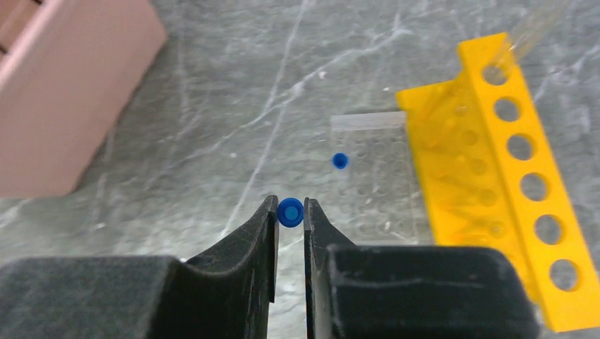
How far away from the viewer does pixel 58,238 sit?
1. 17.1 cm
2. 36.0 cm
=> 2
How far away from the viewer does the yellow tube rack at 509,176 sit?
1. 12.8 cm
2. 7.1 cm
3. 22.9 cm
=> 3
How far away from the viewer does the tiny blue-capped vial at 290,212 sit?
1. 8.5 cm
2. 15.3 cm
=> 2
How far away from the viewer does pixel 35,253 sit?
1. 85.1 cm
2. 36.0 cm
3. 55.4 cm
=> 2
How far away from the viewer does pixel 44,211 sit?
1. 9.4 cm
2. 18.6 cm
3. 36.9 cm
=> 3
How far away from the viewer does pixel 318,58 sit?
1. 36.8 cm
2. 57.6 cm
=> 1
